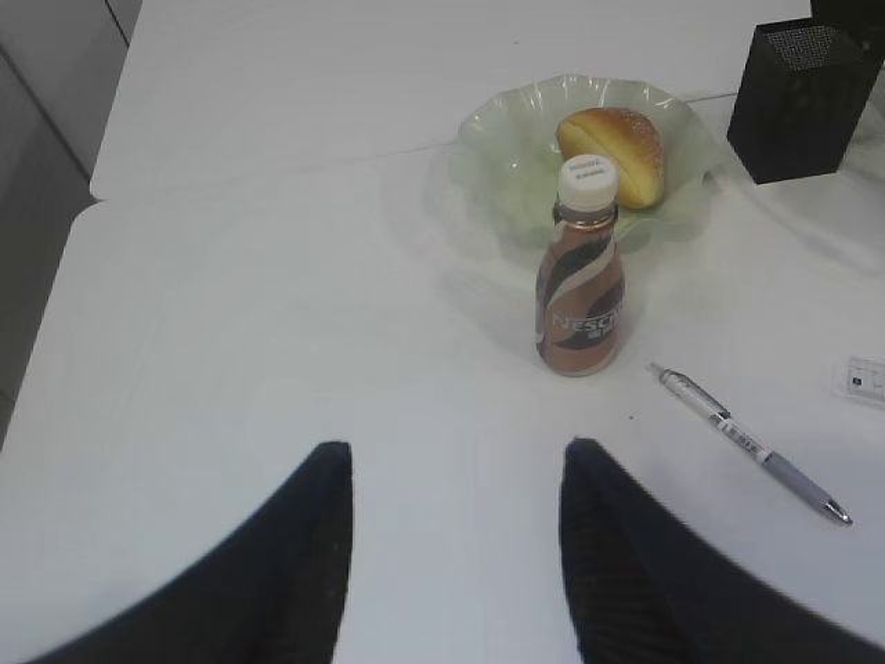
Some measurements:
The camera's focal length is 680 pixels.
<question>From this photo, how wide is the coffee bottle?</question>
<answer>0.047 m</answer>
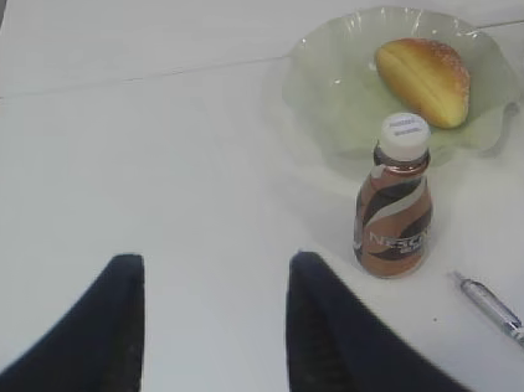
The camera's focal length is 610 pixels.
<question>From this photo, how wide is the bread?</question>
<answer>0.066 m</answer>
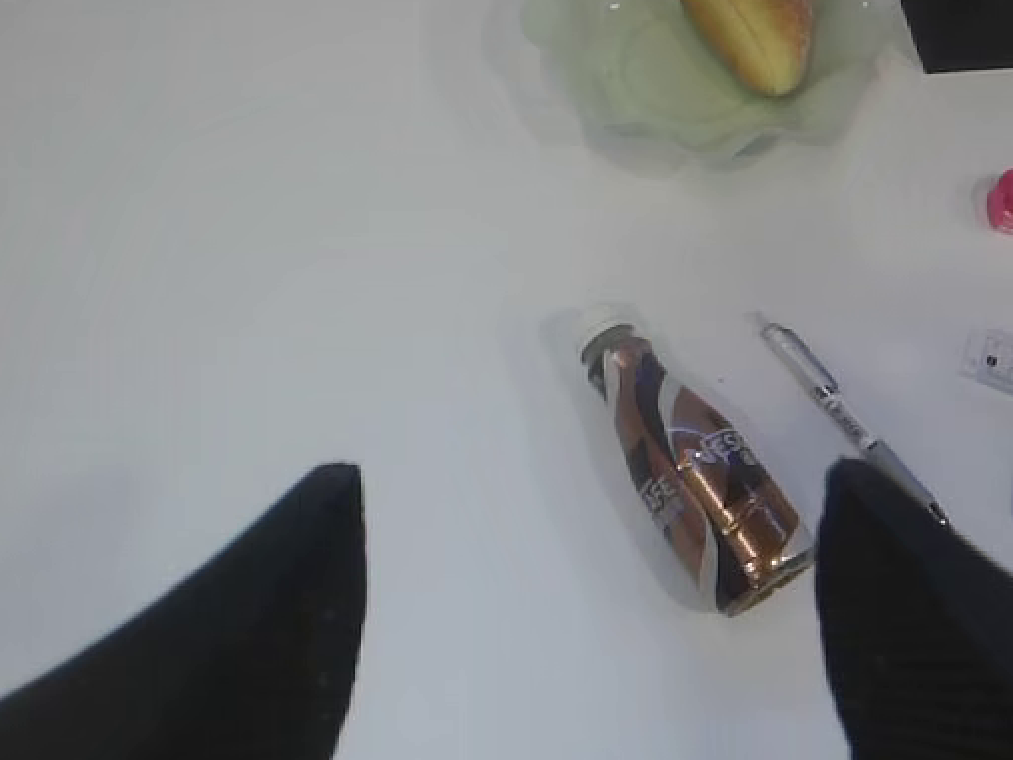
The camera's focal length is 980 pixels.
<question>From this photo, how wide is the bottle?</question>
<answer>0.053 m</answer>
